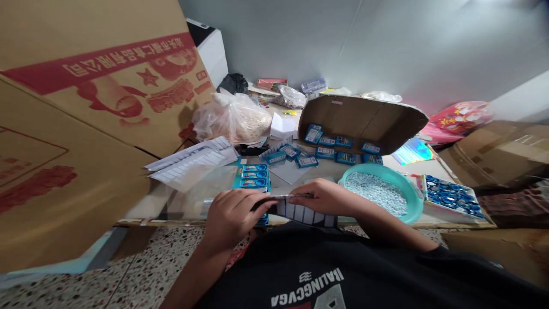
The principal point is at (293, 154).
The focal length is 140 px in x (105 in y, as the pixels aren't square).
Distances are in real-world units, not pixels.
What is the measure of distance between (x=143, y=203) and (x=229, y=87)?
0.919m

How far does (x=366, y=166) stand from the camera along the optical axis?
2.177ft

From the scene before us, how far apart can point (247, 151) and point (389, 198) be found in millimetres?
698

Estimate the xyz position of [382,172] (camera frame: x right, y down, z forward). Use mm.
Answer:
(427, 111, 646)

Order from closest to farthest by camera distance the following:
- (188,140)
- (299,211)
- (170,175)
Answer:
1. (299,211)
2. (170,175)
3. (188,140)

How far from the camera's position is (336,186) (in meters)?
0.235

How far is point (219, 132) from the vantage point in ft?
2.233

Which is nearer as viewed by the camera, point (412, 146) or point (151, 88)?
point (151, 88)

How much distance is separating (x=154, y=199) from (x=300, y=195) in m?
0.696

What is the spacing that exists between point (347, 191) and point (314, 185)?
0.060m

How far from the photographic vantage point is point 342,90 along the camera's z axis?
41.20 inches

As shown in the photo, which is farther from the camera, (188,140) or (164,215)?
(188,140)

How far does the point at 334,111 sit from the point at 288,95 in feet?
1.220

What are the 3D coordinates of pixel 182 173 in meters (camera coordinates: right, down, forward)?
(-0.485, 0.109, 0.595)

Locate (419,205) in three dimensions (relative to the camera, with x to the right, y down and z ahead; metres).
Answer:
(0.492, 0.260, 0.524)

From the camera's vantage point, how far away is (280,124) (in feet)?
2.914

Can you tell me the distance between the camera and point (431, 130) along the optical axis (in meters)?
1.252

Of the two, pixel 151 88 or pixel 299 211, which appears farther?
pixel 151 88

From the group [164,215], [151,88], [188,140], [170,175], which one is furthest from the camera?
[188,140]

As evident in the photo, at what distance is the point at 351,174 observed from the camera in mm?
633

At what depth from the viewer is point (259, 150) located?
26.45 inches

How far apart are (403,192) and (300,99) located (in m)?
0.917

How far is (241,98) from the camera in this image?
0.724 m
